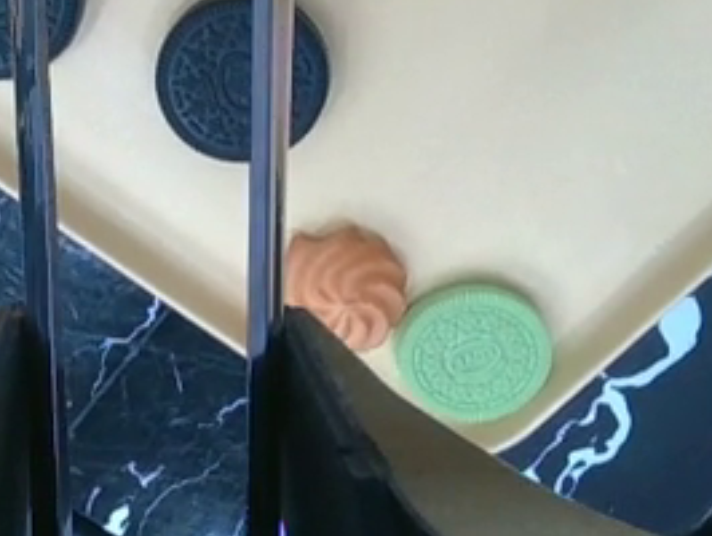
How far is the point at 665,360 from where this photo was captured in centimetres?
33.9

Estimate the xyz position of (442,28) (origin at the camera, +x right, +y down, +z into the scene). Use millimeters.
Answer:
(22, -63, 280)

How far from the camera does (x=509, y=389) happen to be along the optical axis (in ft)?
1.066

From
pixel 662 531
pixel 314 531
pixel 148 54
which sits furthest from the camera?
pixel 662 531

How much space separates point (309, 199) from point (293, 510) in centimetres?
18.4

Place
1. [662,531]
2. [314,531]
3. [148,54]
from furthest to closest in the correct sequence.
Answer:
[662,531], [148,54], [314,531]

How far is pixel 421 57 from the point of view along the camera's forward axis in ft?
0.931

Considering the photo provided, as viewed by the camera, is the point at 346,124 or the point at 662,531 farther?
the point at 662,531

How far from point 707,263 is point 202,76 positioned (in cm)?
14.7

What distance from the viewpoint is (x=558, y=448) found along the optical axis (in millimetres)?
352

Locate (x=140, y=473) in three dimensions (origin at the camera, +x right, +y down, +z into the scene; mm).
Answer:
(-72, 68, 348)

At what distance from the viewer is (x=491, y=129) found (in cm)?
29.5

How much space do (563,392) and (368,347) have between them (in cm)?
5.8

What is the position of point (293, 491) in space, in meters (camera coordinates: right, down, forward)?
(-0.008, 0.025, 0.123)

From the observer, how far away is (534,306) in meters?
0.319

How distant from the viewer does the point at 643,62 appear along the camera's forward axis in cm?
28.9

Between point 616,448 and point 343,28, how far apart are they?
0.537 feet

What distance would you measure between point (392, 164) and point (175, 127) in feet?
0.204

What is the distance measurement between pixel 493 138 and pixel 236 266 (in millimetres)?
82

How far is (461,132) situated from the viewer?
29.5 centimetres

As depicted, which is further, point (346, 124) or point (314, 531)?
point (346, 124)

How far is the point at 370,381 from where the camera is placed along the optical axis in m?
0.114
